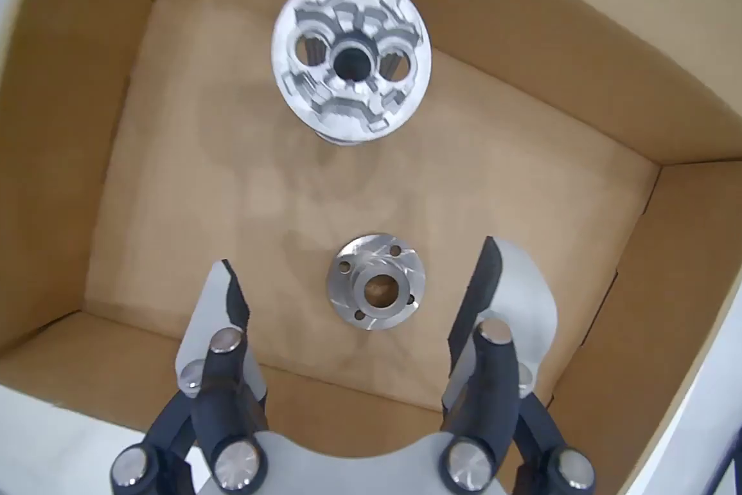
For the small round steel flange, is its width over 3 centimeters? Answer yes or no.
Yes.

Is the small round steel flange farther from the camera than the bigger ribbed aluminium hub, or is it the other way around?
The small round steel flange.

